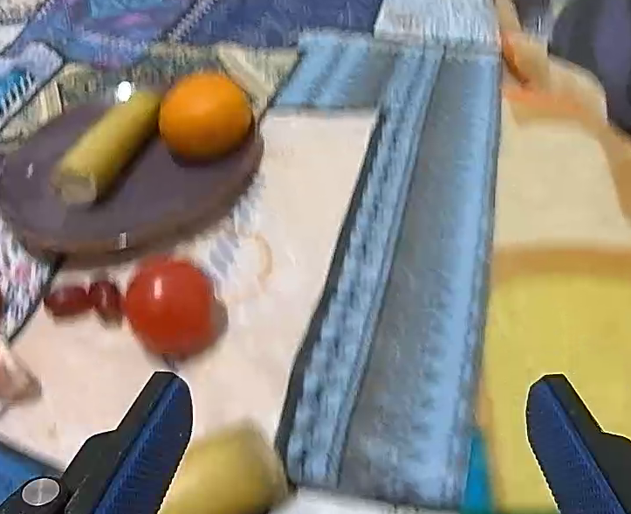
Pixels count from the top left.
[request] Range to the spot at pixel (595,206)? Use mm.
[reply] Approximately 315 millimeters.
[request] How far away from the viewer does the spot at pixel (215,316) sit? Use mm.
[reply] Approximately 285 millimeters.
[request] Next: the spot at pixel (198,295) or the spot at pixel (435,99), which is closer to the camera?
[reply] The spot at pixel (198,295).
[request] Camera distance of the spot at pixel (629,313)? Use mm.
[reply] Approximately 266 millimeters.
[request] Work out how far the spot at pixel (451,151) is from the camera's viewpoint. Use mm.
[reply] Approximately 348 millimeters.
[request] Estimate how far from the lens the spot at pixel (419,188) is. Use mm.
[reply] Approximately 330 millimeters.
